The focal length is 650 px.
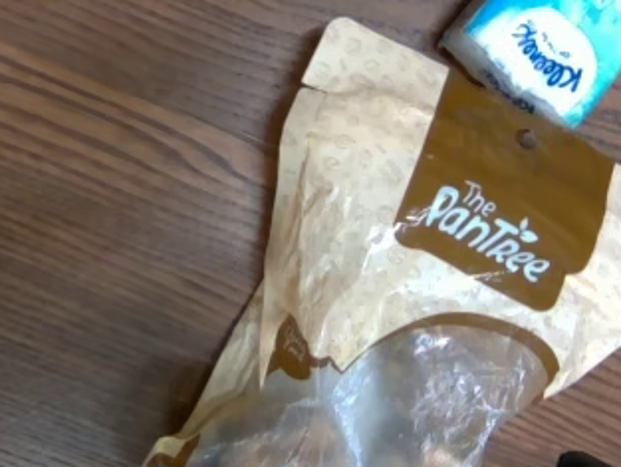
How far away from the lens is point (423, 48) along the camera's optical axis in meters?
0.24

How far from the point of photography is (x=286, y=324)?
0.715 ft

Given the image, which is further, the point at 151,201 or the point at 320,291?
the point at 151,201

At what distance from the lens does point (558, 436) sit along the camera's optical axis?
267 mm

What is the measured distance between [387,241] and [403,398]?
0.05 m

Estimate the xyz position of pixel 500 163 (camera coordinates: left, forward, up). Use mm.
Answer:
(-61, 218, 22)

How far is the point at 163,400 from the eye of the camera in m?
0.24

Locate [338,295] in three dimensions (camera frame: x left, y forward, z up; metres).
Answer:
(-0.008, 0.206, -0.019)

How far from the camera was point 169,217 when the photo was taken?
0.23 meters

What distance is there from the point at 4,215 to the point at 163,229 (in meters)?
0.06

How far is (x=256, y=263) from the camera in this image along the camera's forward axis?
24.0 centimetres

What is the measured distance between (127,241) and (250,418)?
0.08 meters

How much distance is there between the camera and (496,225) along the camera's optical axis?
0.702ft

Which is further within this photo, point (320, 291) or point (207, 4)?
point (207, 4)

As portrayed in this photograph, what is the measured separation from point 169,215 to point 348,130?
2.86 inches

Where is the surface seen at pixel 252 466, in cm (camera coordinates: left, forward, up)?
(2.0, 21.5, -7.8)

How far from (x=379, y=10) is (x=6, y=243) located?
16.0 centimetres

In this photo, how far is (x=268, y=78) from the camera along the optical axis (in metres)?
0.23

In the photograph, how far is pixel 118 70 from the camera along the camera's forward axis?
226mm

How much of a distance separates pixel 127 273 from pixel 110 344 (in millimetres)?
28

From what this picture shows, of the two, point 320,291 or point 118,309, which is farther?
point 118,309
